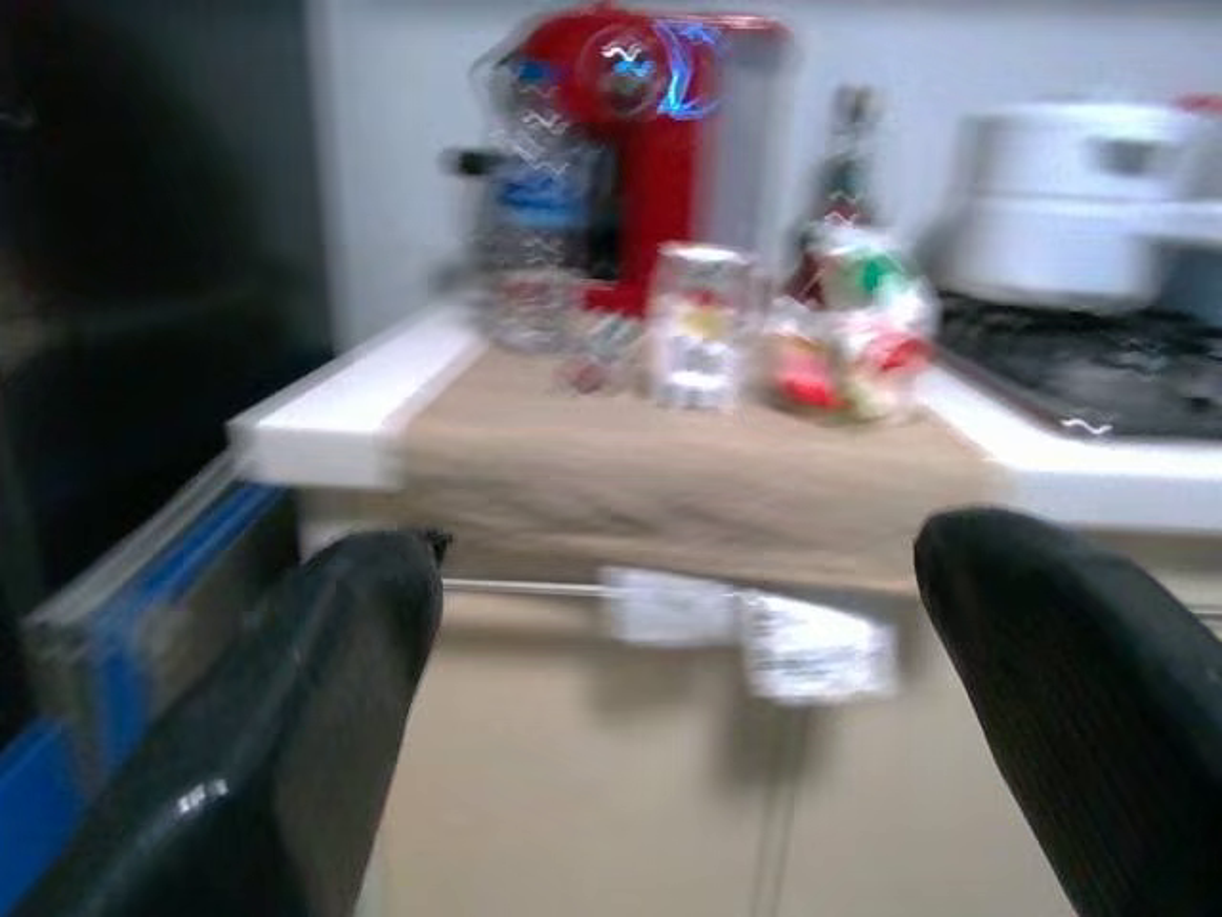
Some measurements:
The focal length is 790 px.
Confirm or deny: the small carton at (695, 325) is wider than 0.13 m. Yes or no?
No
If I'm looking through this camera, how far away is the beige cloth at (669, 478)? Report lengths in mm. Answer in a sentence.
Relative to the camera, the beige cloth at (669, 478) sits at a depth of 437 mm.
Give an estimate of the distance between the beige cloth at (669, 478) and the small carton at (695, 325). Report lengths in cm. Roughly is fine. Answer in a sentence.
Between the beige cloth at (669, 478) and the small carton at (695, 325), the distance is 11 cm.
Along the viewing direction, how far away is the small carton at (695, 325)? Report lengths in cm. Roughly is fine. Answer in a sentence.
Measured from the camera, the small carton at (695, 325) is 49 cm away.
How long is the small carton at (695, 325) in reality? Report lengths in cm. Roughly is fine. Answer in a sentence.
Taking its longest dimension, the small carton at (695, 325) measures about 10 cm.
